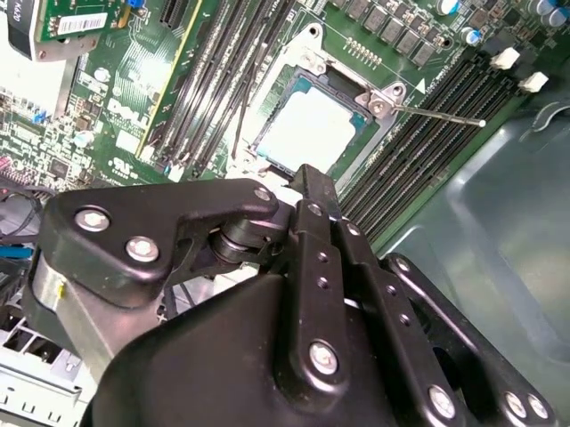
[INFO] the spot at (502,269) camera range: 6.3 inches
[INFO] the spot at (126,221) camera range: 2.9 inches
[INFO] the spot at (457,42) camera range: 7.2 inches
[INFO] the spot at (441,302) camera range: 4.3 inches
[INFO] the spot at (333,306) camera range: 3.0 inches
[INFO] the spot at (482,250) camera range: 6.9 inches
